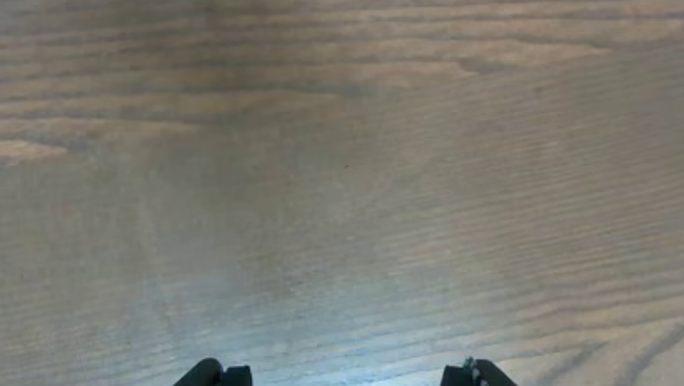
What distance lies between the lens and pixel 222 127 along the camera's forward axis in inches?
12.66

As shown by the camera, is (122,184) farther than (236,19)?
No

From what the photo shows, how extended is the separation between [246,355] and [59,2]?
0.23m

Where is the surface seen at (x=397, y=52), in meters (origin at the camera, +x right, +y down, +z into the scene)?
(0.035, -0.088, 0.341)

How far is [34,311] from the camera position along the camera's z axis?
0.967 ft

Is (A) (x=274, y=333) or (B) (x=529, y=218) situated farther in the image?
(B) (x=529, y=218)

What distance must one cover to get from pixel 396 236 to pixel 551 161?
0.368 feet

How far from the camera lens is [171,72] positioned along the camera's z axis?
323 millimetres

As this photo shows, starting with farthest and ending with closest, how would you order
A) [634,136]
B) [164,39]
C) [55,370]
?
[634,136]
[164,39]
[55,370]

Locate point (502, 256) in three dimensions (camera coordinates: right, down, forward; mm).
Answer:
(98, 39, 330)

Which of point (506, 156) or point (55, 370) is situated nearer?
point (55, 370)

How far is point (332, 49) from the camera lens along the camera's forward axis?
0.34 metres

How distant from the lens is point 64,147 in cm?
30.9

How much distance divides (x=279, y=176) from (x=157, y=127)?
0.249ft

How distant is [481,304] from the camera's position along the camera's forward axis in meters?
0.32

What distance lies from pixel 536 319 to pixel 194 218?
0.21 meters

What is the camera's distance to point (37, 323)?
0.29m

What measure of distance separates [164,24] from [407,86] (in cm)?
15.2

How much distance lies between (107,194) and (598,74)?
1.037 feet

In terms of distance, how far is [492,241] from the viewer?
1.086 ft

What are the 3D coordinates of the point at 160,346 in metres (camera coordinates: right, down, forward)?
(-0.100, 0.085, 0.300)

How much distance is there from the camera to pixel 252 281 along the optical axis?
0.31 metres

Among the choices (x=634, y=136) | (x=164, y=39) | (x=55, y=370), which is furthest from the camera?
(x=634, y=136)
